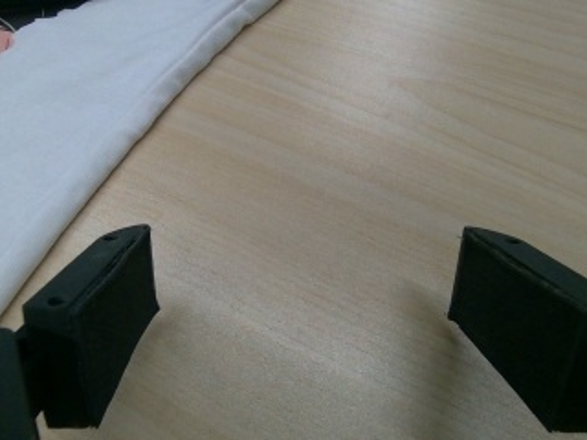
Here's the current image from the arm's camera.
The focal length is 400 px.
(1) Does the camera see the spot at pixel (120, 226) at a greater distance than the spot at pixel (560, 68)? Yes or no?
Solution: No.
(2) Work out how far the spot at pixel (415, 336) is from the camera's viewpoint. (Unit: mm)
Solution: 109
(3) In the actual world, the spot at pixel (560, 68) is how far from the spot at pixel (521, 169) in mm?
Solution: 63
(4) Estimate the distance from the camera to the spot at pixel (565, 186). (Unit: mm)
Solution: 141
